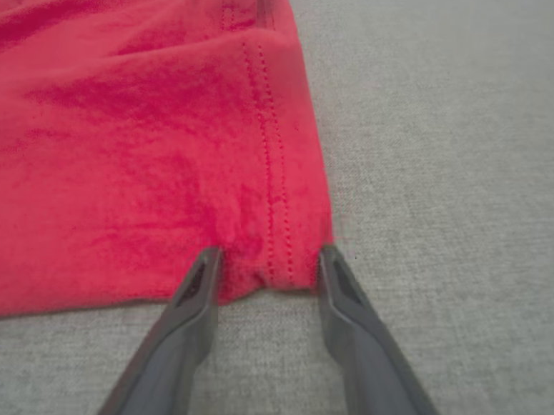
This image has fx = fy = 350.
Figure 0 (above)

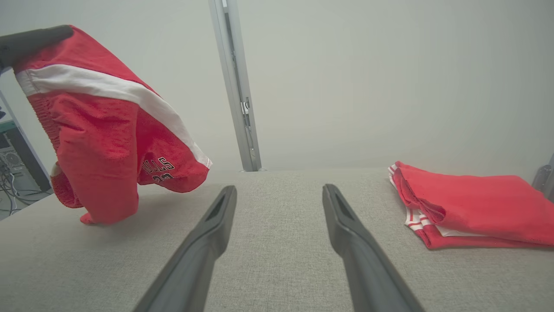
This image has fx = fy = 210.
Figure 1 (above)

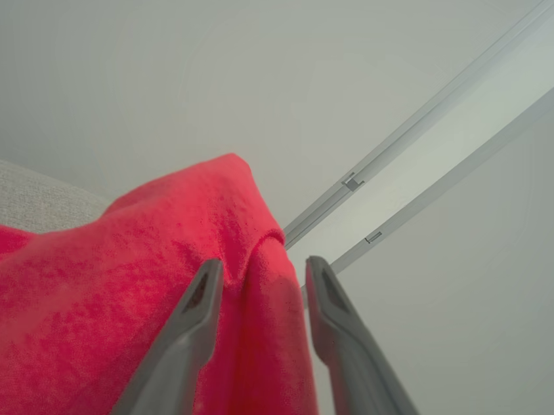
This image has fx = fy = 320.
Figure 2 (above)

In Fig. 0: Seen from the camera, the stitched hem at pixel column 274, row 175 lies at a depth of 12 centimeters.
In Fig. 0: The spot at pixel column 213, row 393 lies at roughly 8 centimeters from the camera.
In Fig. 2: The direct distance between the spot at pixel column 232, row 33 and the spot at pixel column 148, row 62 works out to 11 centimeters.
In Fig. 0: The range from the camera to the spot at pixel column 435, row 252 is 10 centimeters.
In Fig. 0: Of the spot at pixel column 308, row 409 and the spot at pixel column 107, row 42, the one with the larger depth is the spot at pixel column 107, row 42.
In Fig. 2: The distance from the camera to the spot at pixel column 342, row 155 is 64 centimeters.
